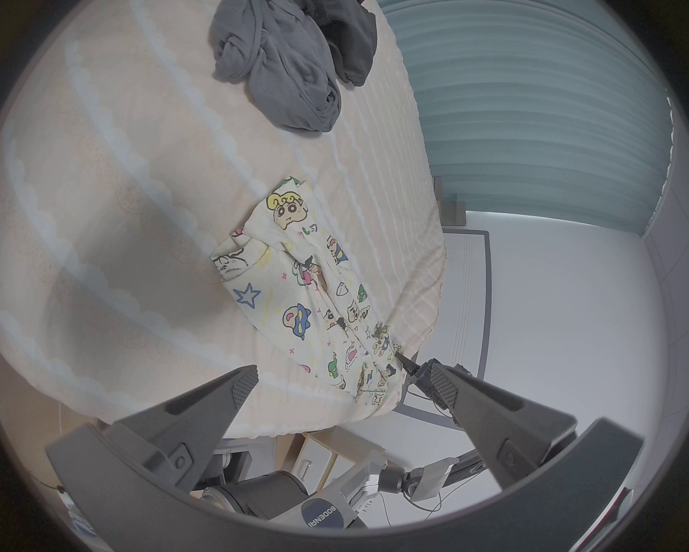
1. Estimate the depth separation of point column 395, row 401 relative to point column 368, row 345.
46.4 centimeters
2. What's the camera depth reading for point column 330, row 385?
31.8 centimeters
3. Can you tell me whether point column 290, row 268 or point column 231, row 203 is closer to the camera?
point column 231, row 203
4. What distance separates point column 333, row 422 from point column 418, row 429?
86.1 centimeters
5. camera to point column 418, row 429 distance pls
84.1 centimeters
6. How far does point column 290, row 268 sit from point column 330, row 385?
24.5 centimeters
